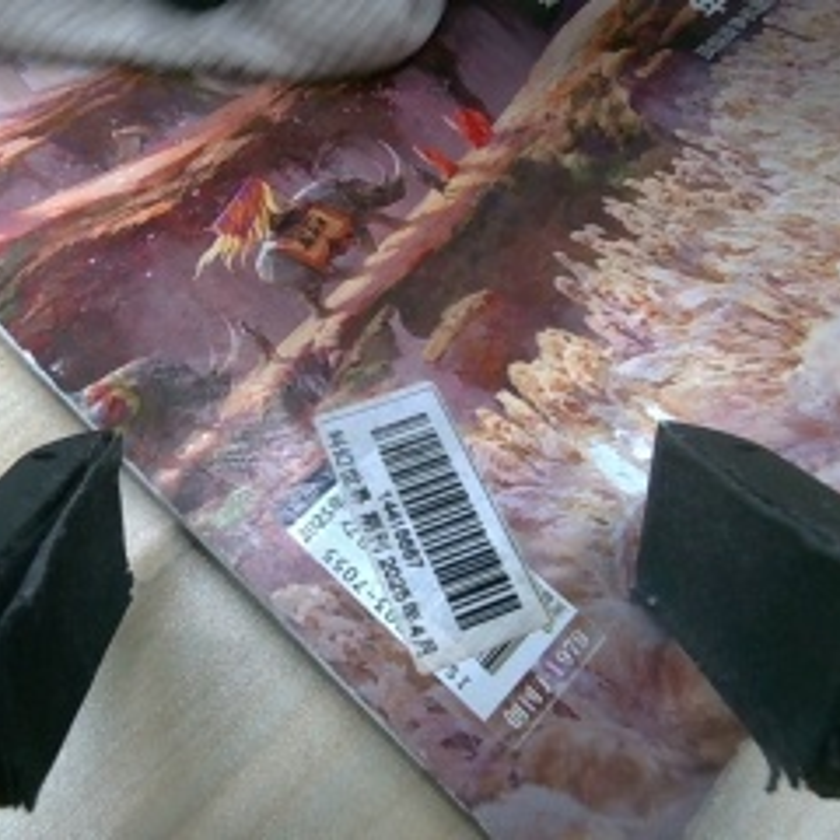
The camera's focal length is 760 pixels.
<question>After turning the picture upside down, would the white barcode sticker at (435, 540) end up nearer the top edge than the magazine at (694, 211)? Format: JSON</question>
<answer>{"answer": "yes"}</answer>
<question>If a robot wrongly reported which side of the white barcode sticker at (435, 540) the magazine at (694, 211) is on, what did it report, right or left? Format: JSON</question>
<answer>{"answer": "left"}</answer>
<question>To carry something from the magazine at (694, 211) over to the white barcode sticker at (435, 540), which direction in the camera image does the arm travel, right or left? Format: JSON</question>
<answer>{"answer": "left"}</answer>
<question>Which of the magazine at (694, 211) or the white barcode sticker at (435, 540) sits with a smaller gap to the image's lower border? Format: JSON</question>
<answer>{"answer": "the white barcode sticker"}</answer>
